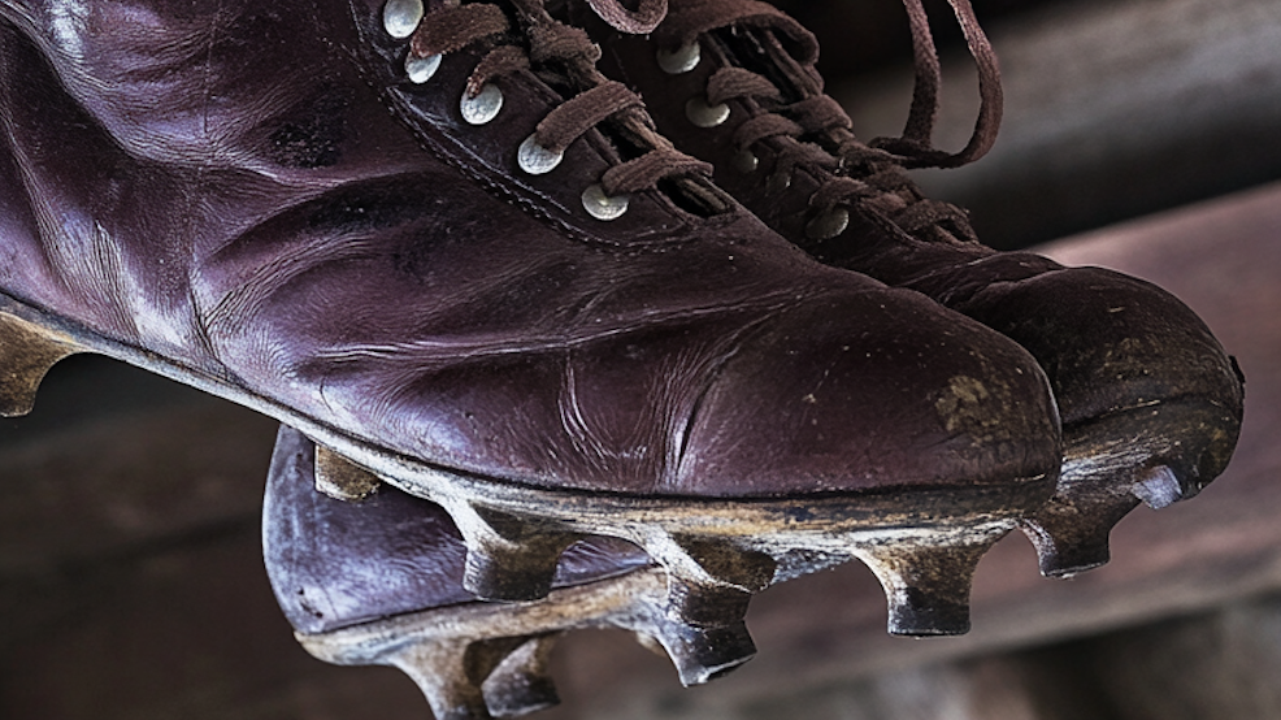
* **depth of the vintage leather football boot at <385, 217>:** 23.6 inches
* **the boot toe cap at <871, 404> / the vintage leather football boot at <385, 217> distance:** 4.6 inches
* **the boot sole at <481, 508> depth:** 22.9 inches
